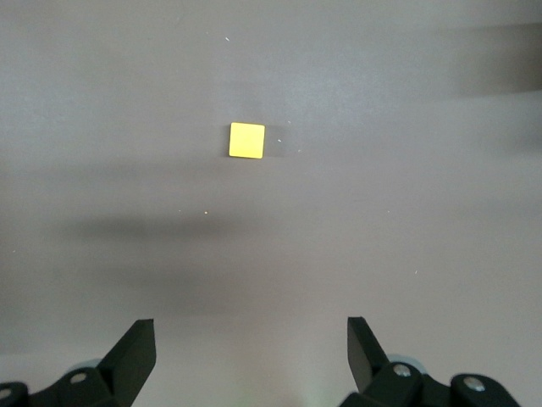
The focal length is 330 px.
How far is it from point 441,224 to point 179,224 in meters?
0.455

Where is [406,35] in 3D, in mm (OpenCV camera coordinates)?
(204, -260, 499)

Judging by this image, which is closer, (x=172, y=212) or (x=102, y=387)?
(x=102, y=387)

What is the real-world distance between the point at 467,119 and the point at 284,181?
1.039 ft

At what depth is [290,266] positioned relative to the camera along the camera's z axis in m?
0.583

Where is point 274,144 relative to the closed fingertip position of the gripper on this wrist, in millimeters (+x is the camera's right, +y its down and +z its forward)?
(14, -157, 369)

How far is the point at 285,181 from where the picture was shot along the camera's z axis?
0.547m

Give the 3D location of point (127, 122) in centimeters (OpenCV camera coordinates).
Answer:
(-23.1, -13.1, 51.8)

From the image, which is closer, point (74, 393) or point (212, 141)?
point (74, 393)

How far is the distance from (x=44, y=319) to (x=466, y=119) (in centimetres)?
81.7

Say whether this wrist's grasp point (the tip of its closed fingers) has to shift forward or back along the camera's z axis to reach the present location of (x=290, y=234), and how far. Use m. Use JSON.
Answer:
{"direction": "forward", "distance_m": 0.405}

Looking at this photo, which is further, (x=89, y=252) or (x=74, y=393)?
(x=89, y=252)

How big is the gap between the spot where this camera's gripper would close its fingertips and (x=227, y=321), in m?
0.475

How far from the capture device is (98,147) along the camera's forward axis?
52.6 centimetres

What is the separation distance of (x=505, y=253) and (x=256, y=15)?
1.932 feet

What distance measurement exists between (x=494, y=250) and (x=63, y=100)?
77.1cm

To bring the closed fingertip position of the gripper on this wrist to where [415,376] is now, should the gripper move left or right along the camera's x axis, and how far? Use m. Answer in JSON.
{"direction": "right", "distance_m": 0.055}

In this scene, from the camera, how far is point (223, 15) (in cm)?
48.6

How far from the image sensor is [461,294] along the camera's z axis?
23.83 inches

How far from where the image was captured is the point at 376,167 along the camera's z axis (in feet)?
1.789

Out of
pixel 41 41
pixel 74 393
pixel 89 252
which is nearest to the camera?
pixel 74 393

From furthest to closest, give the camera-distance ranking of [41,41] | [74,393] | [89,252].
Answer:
[89,252], [41,41], [74,393]

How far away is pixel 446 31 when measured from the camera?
499 millimetres

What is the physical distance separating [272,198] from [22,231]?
0.432 metres

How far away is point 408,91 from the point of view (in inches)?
20.38

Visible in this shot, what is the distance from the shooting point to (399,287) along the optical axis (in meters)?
0.598

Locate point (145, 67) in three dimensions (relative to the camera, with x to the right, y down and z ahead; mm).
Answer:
(-196, -211, 500)
